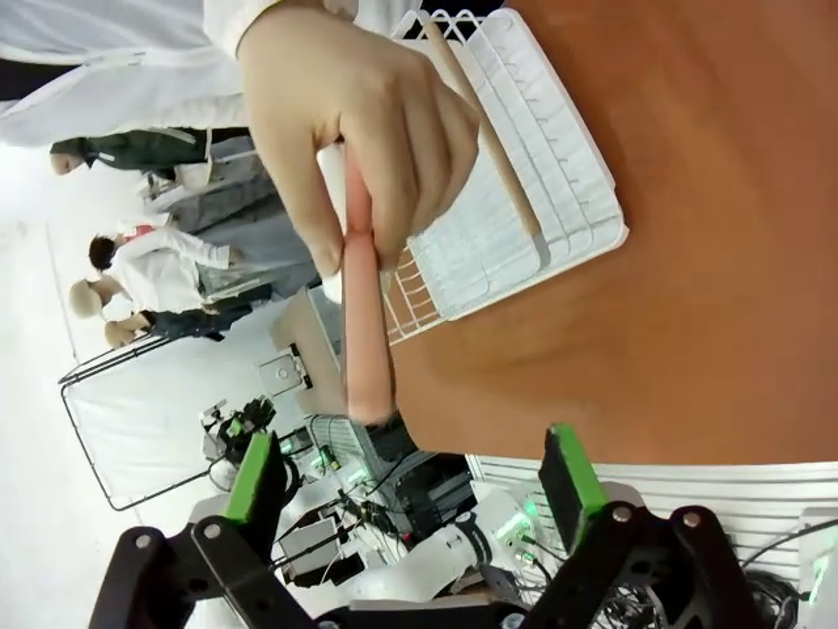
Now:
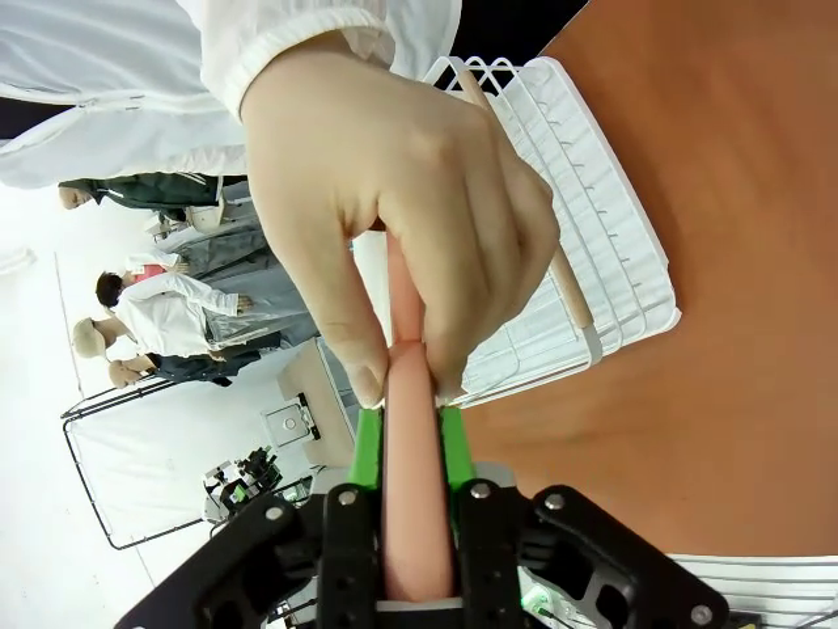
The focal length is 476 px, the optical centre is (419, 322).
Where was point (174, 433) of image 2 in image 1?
[170, 390]
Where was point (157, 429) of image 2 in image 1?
[153, 387]
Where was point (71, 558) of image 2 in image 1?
[73, 524]
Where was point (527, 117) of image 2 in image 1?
[487, 62]
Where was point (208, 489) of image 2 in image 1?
[206, 428]
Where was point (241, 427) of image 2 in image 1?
[235, 380]
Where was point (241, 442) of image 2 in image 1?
[235, 393]
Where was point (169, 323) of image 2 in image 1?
[163, 278]
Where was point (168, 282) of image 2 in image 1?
[161, 238]
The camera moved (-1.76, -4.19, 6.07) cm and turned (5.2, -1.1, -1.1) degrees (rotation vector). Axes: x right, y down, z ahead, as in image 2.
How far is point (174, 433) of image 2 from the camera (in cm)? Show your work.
Match in image 1: (170, 390)
Lens distortion: too large to triangulate
Depth ≈ 289.0 cm
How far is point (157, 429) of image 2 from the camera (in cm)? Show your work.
Match in image 1: (153, 387)
Lens distortion: too large to triangulate
Depth ≈ 284.7 cm
